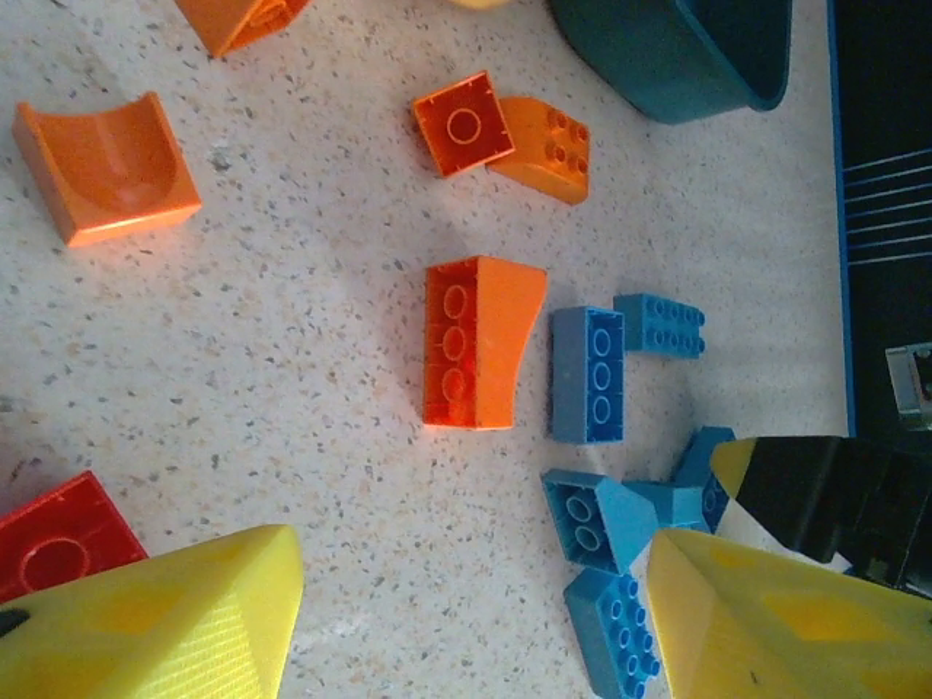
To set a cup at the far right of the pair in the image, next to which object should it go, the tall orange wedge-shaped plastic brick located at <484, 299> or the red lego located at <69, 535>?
the tall orange wedge-shaped plastic brick
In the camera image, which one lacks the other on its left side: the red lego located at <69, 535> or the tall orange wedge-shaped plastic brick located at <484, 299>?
the red lego
